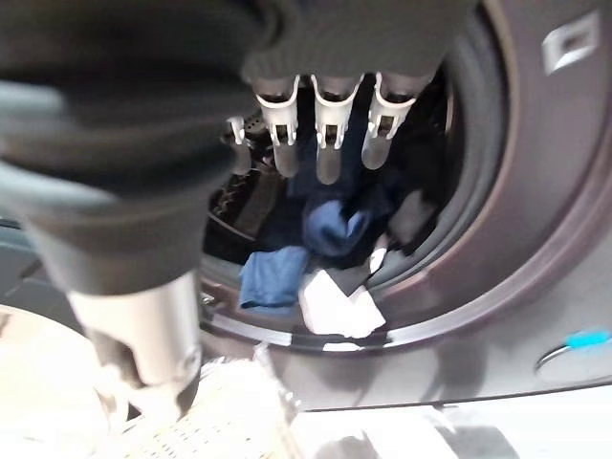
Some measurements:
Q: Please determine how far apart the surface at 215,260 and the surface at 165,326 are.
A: 31.0 cm
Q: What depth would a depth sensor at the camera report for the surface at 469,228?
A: 27.3 cm
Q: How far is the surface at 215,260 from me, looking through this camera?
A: 37.6 cm
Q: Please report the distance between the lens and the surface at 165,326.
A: 7.3 cm
